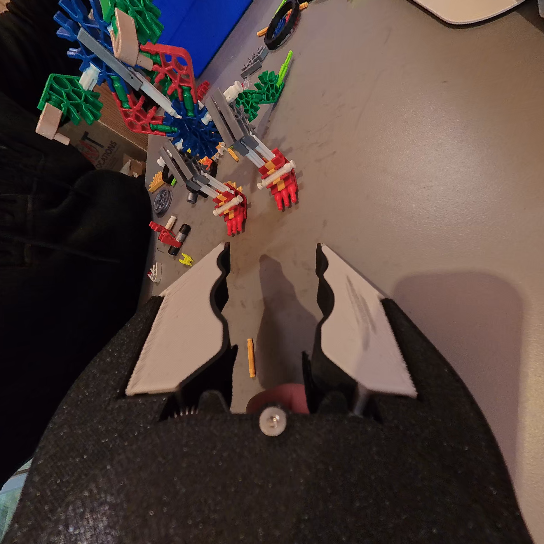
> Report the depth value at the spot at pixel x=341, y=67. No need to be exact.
7 inches.
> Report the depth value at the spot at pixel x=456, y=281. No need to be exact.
4 inches.
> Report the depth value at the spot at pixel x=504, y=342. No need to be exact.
4 inches.
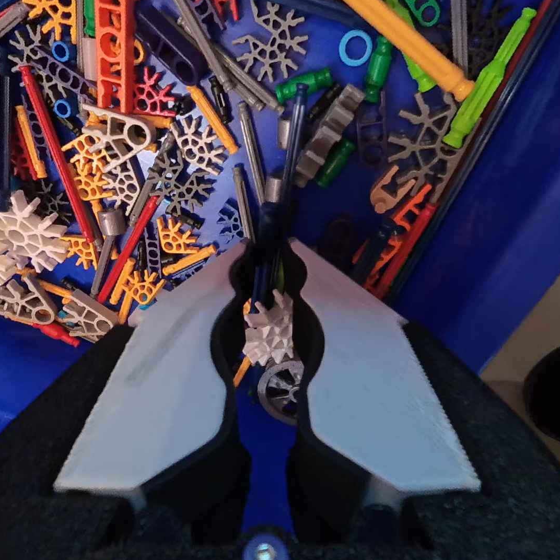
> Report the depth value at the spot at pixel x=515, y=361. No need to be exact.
7 inches.
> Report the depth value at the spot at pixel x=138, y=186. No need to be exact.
6 inches.
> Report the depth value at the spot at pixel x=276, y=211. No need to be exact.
5 inches.
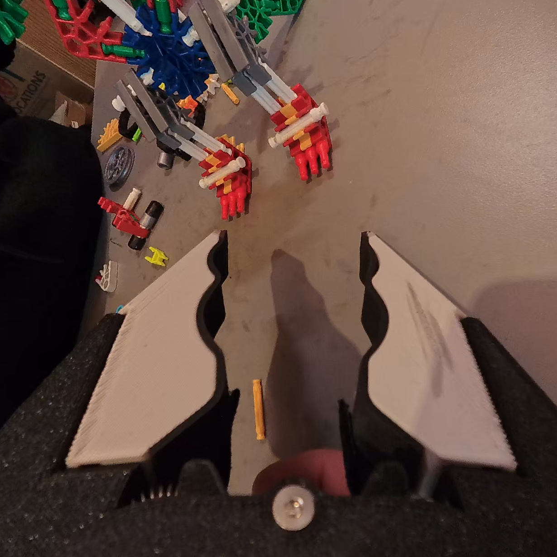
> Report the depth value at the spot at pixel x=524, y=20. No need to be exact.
5 inches.
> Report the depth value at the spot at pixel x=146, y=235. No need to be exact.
11 inches.
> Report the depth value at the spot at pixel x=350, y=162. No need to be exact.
7 inches.
